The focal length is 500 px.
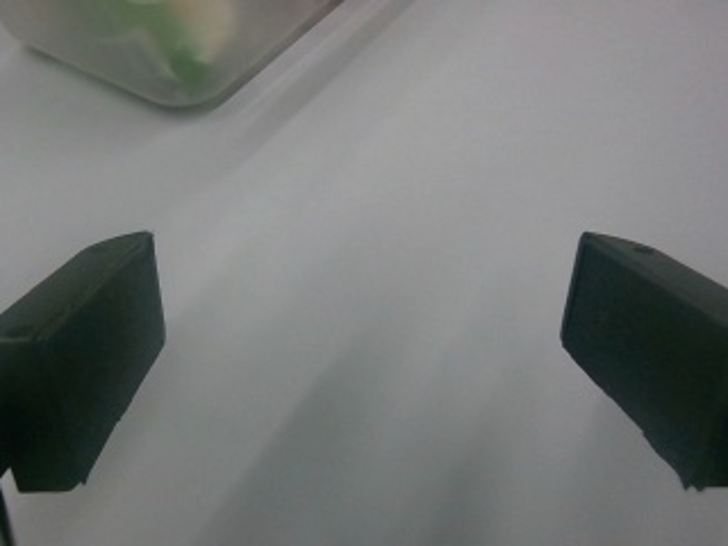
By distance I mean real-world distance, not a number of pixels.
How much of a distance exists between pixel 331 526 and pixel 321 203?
0.102 meters

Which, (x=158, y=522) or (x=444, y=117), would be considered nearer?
(x=158, y=522)

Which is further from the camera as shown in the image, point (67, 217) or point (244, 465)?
point (67, 217)

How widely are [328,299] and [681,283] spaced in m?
0.093

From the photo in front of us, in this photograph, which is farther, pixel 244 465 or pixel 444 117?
pixel 444 117

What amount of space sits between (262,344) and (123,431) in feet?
0.142

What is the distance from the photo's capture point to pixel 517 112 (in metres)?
0.197

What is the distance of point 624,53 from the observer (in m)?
0.217

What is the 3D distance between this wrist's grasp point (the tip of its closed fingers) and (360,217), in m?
0.062

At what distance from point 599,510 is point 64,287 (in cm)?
12.1

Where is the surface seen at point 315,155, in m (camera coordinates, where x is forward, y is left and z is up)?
(0.186, 0.019, 0.044)

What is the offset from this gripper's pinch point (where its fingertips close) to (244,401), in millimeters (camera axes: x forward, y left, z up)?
(24, 30, -39)

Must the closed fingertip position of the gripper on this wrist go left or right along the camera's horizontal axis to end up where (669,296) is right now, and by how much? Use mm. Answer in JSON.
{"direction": "right", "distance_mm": 48}

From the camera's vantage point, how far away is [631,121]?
192 mm

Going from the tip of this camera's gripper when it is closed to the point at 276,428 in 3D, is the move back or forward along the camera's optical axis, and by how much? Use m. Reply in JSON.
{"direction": "forward", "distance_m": 0.020}

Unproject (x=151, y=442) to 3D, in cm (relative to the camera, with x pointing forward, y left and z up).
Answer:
(12.6, 5.6, -4.5)

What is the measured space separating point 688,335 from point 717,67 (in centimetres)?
19.2

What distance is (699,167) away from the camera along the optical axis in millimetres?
178

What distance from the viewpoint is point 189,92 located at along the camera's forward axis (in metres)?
0.188

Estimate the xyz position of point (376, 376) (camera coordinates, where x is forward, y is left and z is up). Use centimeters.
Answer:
(13.6, -0.3, -2.8)

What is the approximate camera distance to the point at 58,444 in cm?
6.6

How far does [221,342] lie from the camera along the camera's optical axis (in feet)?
0.467

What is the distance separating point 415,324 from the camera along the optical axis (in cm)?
14.5

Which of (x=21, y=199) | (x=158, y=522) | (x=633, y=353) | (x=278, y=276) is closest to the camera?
(x=633, y=353)

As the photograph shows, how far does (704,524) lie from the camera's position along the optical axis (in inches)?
4.52

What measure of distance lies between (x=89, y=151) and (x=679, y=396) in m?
0.206

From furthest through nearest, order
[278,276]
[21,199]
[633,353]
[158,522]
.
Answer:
[21,199], [278,276], [158,522], [633,353]
